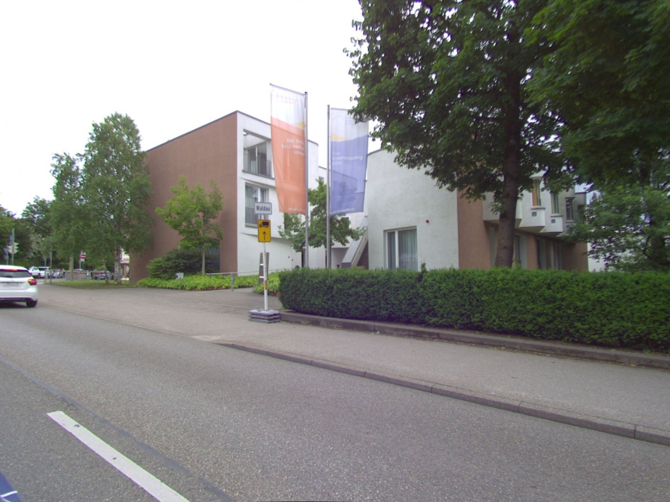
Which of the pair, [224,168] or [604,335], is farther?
[224,168]

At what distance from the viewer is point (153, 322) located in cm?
1082

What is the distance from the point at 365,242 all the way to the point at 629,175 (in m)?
19.9

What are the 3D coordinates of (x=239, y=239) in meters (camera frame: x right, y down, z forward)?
(-5.53, -0.67, 23.88)

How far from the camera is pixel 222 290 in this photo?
2136 cm

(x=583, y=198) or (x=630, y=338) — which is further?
(x=583, y=198)

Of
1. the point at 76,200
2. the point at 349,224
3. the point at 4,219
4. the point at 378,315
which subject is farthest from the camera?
the point at 4,219

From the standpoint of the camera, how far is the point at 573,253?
3658 centimetres

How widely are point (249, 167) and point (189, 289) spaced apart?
10.6m

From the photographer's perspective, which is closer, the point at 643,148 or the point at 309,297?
the point at 643,148

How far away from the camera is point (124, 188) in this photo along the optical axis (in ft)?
82.4

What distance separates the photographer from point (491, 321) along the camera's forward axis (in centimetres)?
823

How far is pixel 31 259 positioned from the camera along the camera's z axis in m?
55.4

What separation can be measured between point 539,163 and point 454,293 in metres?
9.26

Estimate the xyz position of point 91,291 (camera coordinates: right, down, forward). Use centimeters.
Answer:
(-1367, 220, 2253)

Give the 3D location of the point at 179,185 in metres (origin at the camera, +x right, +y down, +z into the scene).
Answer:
(-10.70, -4.37, 27.91)

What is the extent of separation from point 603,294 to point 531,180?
25.1ft

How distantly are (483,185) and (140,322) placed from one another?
1227 cm

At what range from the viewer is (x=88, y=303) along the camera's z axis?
15571 mm

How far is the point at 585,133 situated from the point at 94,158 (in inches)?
1041

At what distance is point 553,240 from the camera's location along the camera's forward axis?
31344mm

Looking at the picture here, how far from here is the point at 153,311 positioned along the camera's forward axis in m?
13.4

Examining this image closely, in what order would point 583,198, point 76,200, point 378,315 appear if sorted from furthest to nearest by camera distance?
point 583,198, point 76,200, point 378,315
